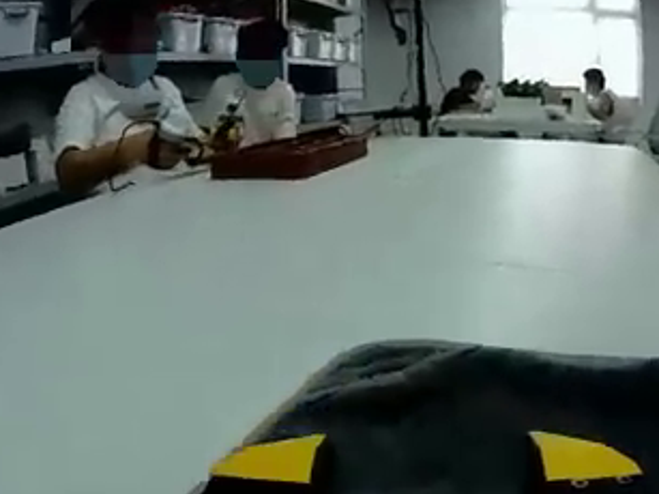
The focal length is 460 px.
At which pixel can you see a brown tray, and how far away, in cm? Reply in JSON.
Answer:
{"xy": [290, 153], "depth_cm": 89.4}

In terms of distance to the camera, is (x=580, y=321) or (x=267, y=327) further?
(x=267, y=327)

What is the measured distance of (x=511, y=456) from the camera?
16.3 centimetres

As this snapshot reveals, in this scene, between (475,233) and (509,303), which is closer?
(509,303)

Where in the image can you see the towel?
(584, 434)

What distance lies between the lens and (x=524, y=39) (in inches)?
179.48

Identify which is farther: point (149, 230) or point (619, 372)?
point (149, 230)

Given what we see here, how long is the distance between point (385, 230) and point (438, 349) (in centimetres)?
26.5

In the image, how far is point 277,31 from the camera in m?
1.955

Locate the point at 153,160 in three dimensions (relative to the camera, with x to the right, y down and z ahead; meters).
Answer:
(-0.483, -0.227, 1.149)

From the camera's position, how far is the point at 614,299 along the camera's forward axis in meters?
0.289

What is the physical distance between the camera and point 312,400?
22.0cm

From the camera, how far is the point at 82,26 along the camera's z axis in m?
2.316

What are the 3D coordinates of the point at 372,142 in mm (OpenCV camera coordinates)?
(138, -347, 1487)

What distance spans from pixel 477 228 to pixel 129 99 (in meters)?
1.197

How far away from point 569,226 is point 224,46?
2.788 m

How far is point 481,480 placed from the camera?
15.5cm

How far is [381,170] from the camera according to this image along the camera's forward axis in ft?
3.013

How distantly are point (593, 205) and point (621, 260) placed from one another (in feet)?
0.754
